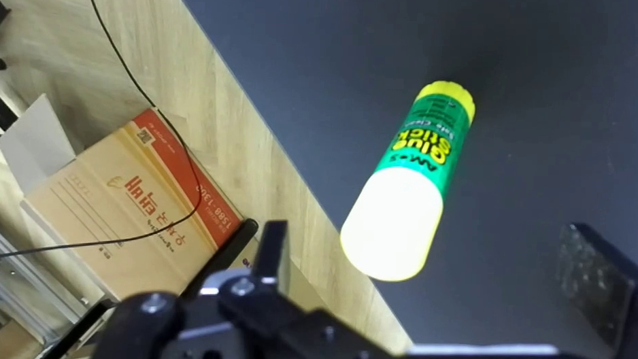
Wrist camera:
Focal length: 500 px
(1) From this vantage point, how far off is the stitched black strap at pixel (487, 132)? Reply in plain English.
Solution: I can't answer that: there isn't a stitched black strap in the photo.
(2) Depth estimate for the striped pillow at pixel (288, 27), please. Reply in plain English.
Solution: This image doesn't seem to have a striped pillow in it.
